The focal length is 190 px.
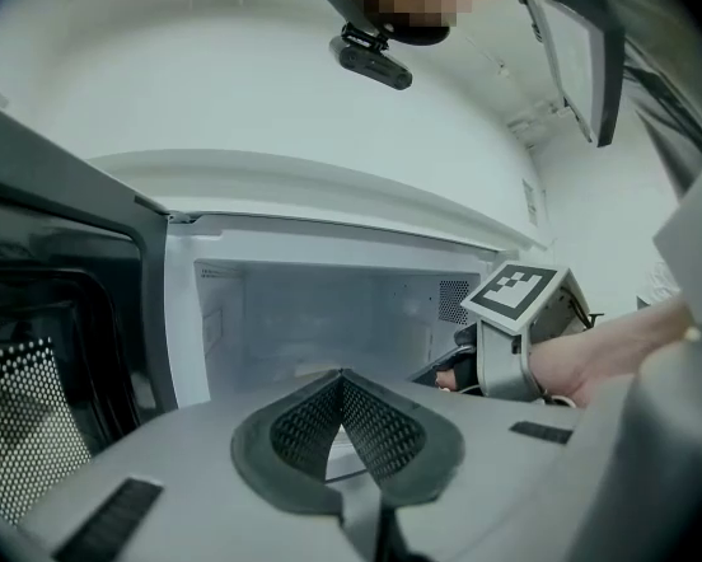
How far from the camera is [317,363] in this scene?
0.342m

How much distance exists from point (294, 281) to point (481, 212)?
1442mm

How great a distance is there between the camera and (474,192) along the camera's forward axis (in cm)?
119.2

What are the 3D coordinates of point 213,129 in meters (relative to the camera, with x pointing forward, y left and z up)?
(0.548, 0.561, 0.639)

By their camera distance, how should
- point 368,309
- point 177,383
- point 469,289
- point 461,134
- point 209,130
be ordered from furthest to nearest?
point 461,134
point 209,130
point 368,309
point 469,289
point 177,383

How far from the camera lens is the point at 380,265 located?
14.9cm

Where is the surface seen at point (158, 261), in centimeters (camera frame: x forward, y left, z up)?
(7.2, 10.0, 1.0)

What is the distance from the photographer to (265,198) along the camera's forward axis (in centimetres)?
79.5

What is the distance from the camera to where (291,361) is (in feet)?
1.101

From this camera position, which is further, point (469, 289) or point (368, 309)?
point (368, 309)

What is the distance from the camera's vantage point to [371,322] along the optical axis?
1.414 ft

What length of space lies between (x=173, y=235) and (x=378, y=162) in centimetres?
98.9

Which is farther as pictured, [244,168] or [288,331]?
[244,168]

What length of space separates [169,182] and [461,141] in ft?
6.108

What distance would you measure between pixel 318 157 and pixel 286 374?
83.3 centimetres

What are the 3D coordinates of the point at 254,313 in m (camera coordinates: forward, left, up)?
(0.341, 0.185, -0.064)

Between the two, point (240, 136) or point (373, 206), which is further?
point (373, 206)

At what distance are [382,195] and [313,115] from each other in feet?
1.835

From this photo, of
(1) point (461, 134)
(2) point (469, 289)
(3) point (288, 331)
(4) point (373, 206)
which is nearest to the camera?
(2) point (469, 289)

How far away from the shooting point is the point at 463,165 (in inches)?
45.39

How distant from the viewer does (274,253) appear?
0.116m

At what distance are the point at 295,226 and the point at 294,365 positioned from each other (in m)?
0.286

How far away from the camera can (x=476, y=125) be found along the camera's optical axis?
4.264ft
